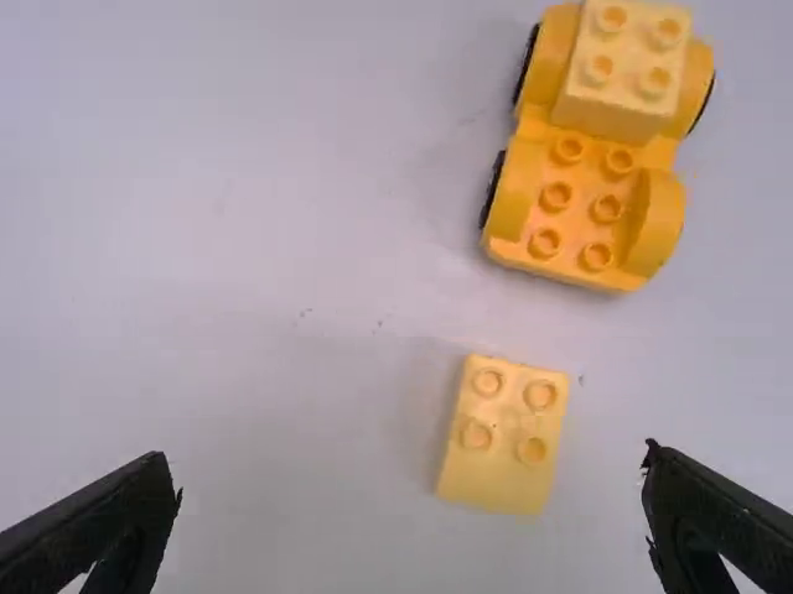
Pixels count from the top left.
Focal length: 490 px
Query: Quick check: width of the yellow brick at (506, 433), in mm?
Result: Somewhere near 32 millimetres.
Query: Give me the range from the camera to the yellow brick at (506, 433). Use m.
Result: Estimated at 0.144 metres.
